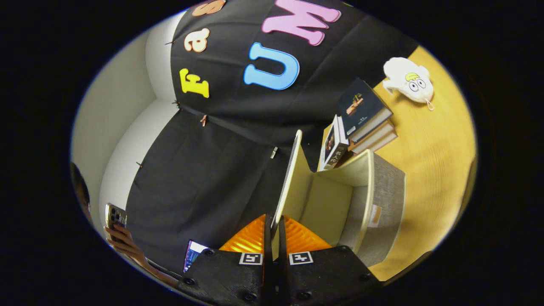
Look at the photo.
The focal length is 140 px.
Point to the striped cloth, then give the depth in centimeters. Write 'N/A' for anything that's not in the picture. N/A
